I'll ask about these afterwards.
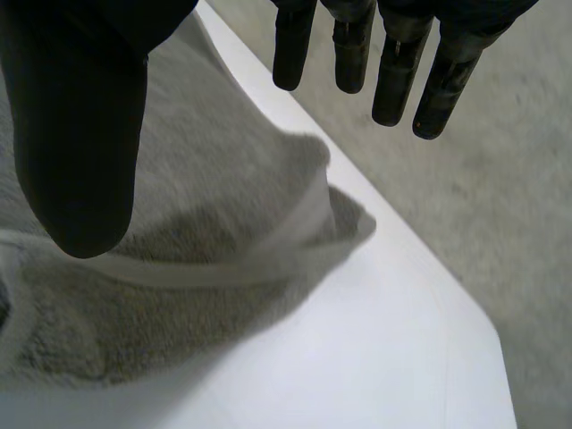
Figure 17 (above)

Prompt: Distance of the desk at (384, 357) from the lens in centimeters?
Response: 31.6

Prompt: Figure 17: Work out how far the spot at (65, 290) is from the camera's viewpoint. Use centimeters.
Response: 17.2

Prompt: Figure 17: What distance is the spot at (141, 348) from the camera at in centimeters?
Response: 17.9

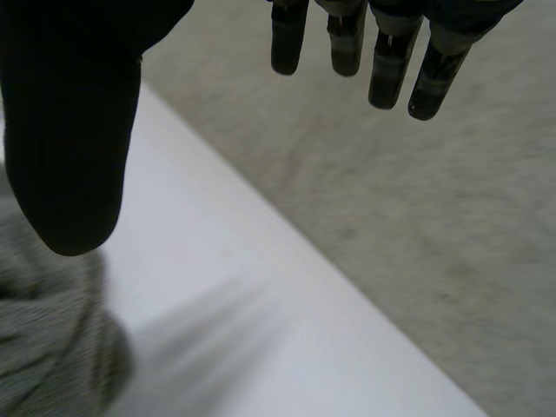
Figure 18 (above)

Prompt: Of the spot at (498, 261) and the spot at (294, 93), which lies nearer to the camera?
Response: spot at (498, 261)

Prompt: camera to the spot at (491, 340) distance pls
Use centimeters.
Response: 59.1

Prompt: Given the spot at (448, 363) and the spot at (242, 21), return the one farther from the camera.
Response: spot at (242, 21)

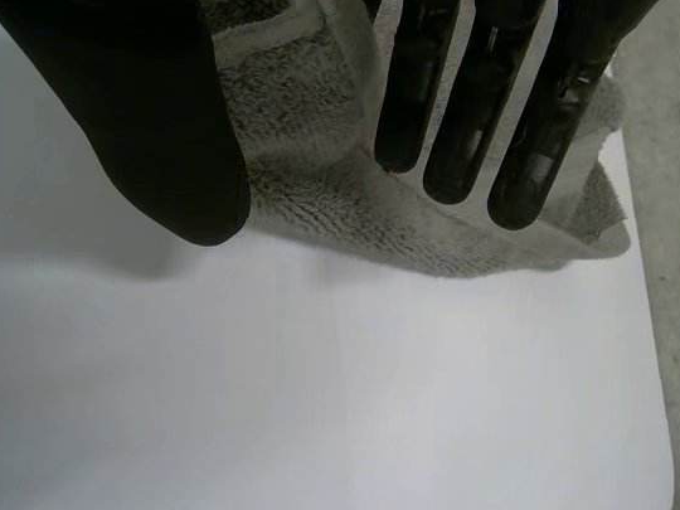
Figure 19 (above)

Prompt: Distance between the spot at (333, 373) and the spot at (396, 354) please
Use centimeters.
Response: 3.9

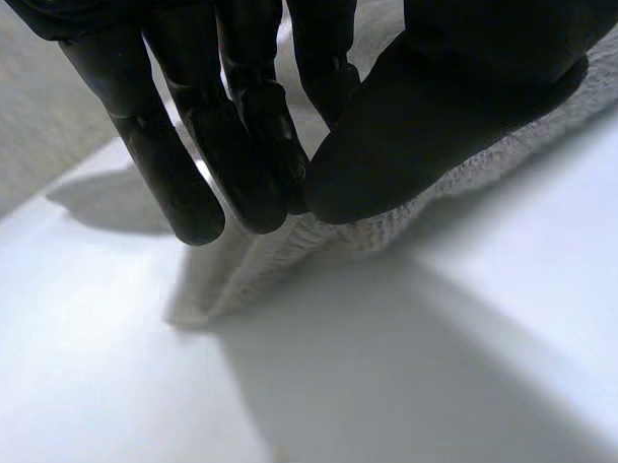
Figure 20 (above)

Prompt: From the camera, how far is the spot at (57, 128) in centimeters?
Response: 56.0

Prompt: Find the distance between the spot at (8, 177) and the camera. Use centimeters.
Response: 55.4

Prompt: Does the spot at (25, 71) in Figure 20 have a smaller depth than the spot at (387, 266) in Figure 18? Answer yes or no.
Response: Yes

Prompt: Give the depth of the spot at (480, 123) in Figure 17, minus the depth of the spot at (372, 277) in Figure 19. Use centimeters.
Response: 36.7

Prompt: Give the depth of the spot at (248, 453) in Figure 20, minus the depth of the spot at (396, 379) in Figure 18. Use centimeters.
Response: -38.4

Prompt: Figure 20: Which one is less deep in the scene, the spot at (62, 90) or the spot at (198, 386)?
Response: spot at (198, 386)

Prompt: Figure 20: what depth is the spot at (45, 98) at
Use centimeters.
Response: 54.1

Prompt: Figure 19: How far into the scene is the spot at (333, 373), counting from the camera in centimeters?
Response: 18.8

